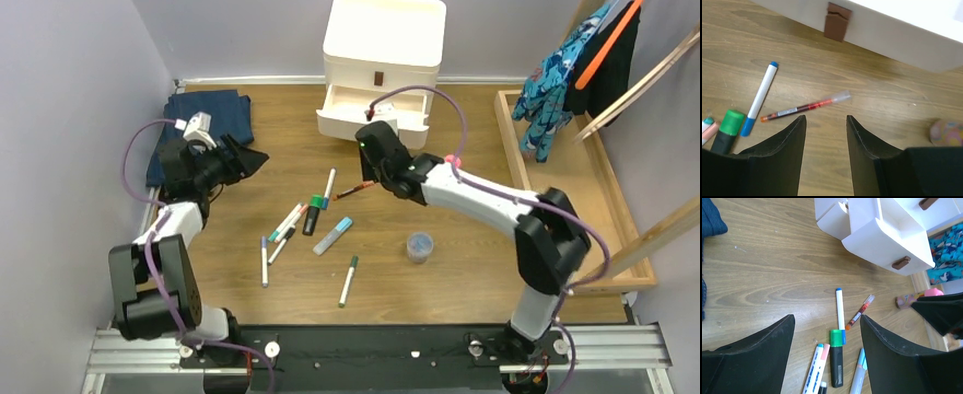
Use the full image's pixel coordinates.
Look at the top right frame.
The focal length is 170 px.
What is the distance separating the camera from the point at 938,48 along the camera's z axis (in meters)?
0.138

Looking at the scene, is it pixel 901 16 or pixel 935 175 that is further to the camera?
pixel 901 16

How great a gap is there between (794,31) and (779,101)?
0.115 metres

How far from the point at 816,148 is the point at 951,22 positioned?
8.82 inches

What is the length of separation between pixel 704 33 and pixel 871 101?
292mm

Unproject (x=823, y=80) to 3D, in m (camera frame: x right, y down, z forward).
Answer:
(-0.014, -0.027, 0.268)

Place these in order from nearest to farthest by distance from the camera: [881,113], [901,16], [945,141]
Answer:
[901,16] < [945,141] < [881,113]

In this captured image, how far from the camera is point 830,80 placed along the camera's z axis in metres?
0.268

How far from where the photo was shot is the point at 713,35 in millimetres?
269

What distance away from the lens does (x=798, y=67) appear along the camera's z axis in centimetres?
26.8

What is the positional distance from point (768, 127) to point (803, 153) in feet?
0.227

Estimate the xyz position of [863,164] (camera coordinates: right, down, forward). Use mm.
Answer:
(13, 28, 72)

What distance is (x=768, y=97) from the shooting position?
0.870 ft

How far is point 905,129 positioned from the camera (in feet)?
0.871

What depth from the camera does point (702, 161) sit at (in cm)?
3.6

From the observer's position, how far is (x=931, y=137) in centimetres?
25.5

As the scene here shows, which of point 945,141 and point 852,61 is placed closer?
point 945,141
